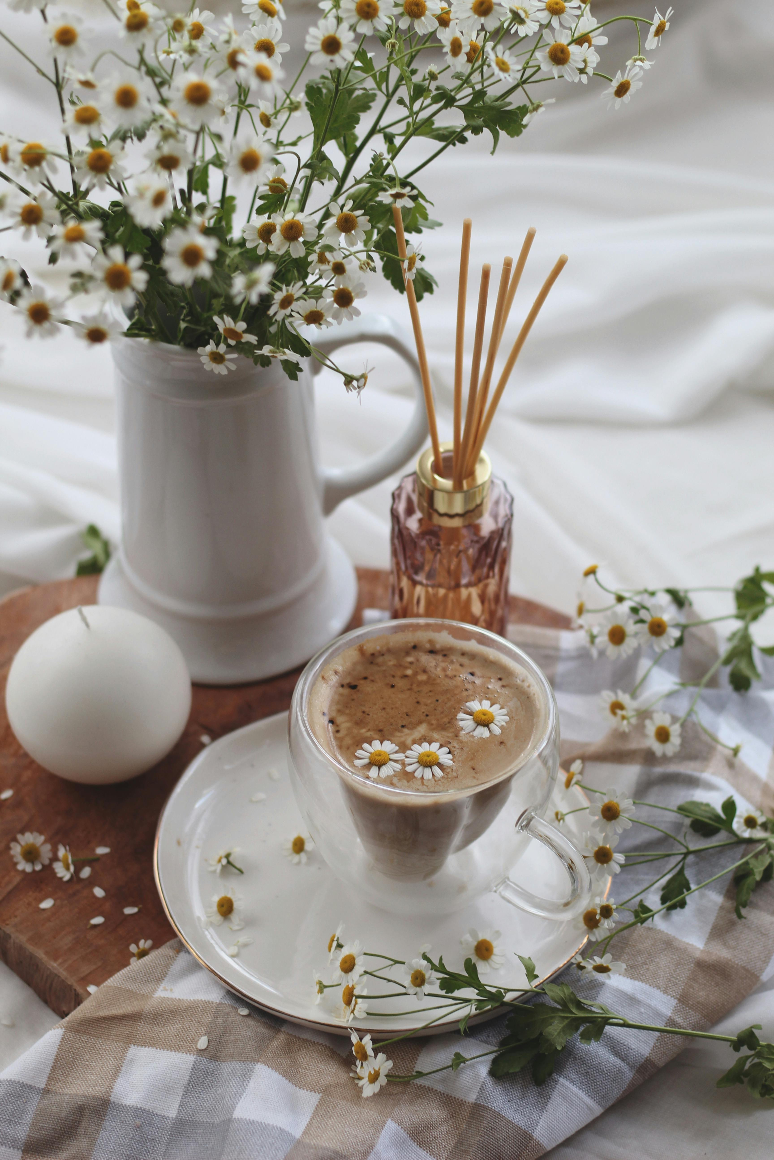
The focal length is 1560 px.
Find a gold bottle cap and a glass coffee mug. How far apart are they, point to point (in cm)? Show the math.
Gold bottle cap: at (446, 493), depth ≈ 61.2 cm
Glass coffee mug: at (436, 821), depth ≈ 52.9 cm
Gap in the image plane ≈ 11.6 cm
Depth gap = 61.2 − 52.9 = 8.3 cm
Total distance = √(gap in the image plane² + depth gap²) = √(11.6² + 8.3²) = 14.3 cm
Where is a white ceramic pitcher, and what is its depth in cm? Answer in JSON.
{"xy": [238, 504], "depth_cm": 61.7}
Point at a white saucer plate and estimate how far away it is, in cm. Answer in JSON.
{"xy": [320, 894], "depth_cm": 58.1}
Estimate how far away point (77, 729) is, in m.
0.589
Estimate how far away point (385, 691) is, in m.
0.561
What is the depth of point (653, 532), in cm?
85.1
